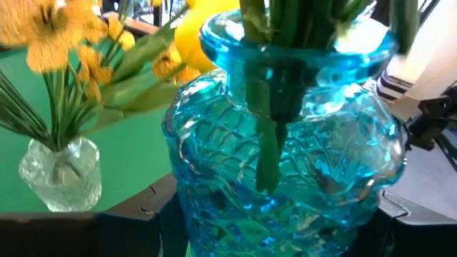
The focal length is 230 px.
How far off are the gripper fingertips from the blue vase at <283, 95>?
roughly 60 mm
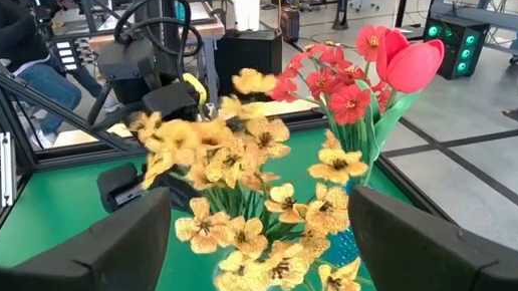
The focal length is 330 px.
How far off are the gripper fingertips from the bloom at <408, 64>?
roughly 221 mm
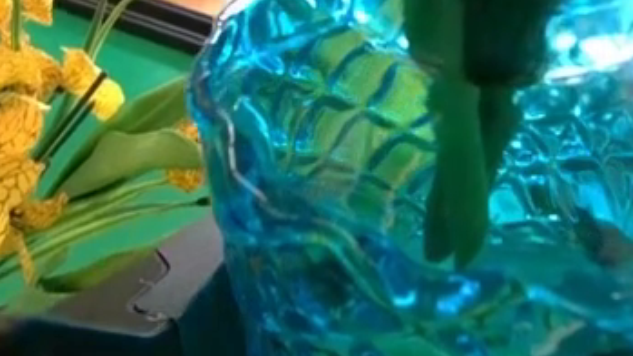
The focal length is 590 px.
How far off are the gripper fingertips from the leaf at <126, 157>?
roughly 114 mm
